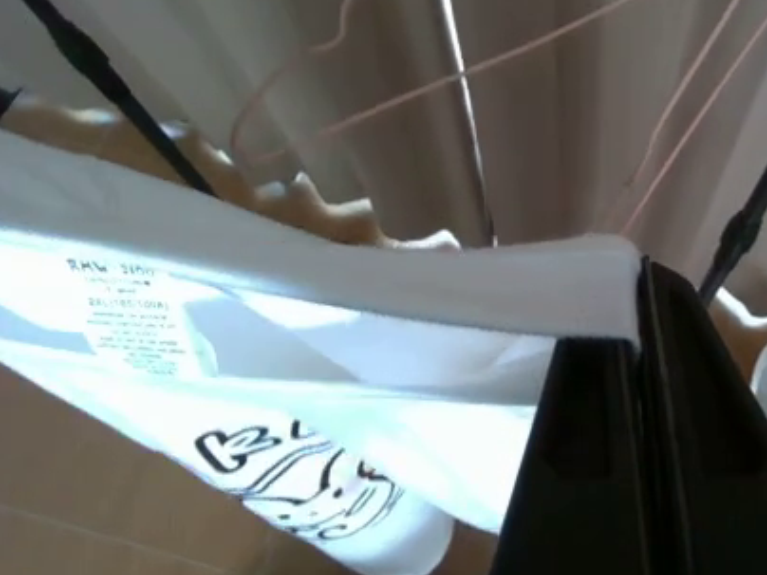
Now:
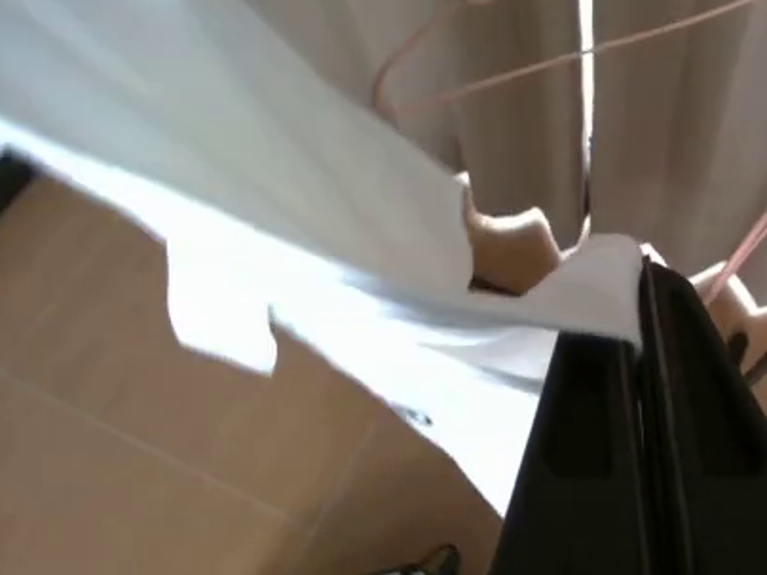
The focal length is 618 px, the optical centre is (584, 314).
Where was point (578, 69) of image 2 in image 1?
[459, 91]
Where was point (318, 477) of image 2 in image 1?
[254, 529]
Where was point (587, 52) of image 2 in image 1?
[462, 74]
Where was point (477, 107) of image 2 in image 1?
[365, 136]
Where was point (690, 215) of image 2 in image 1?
[590, 216]
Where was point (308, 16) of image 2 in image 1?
[177, 63]
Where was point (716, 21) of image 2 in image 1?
[577, 34]
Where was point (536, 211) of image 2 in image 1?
[444, 233]
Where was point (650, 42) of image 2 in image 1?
[520, 59]
